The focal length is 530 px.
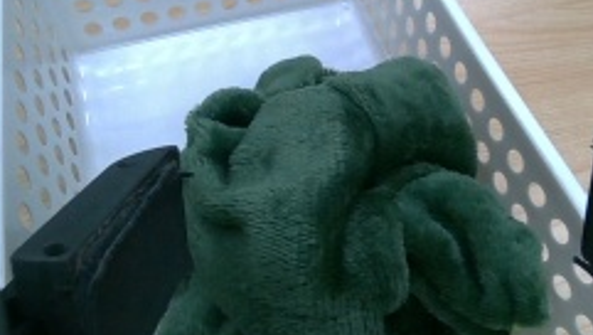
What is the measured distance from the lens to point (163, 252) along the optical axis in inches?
3.46

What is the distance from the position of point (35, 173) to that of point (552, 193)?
17.4 centimetres

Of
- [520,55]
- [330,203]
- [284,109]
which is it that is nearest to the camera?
[330,203]

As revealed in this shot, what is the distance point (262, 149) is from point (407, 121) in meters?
0.043

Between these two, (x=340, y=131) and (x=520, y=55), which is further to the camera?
(x=520, y=55)

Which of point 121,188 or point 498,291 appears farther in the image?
point 498,291

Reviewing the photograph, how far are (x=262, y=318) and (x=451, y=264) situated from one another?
0.201 ft

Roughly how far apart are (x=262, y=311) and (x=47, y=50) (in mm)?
173

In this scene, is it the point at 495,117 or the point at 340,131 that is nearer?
the point at 340,131

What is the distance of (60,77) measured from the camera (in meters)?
0.248

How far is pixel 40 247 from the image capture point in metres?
0.067

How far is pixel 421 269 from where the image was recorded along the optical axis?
15.8 centimetres

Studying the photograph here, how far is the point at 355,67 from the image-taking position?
0.903 ft

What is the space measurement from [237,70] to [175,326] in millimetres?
152

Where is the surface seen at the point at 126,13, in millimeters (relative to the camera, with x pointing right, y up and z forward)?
(-85, 77, 269)

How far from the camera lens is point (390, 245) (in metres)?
0.135

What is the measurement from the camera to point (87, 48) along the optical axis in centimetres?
27.7

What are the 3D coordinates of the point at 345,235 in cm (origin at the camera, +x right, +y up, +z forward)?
(1.2, -1.7, 13.4)

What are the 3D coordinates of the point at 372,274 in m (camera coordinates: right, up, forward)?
(0.019, -0.026, 0.130)

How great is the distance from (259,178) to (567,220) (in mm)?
98

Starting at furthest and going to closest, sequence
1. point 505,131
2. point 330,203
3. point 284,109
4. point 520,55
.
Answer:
point 520,55, point 505,131, point 284,109, point 330,203

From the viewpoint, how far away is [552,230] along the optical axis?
171 mm

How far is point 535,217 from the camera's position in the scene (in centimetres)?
17.9
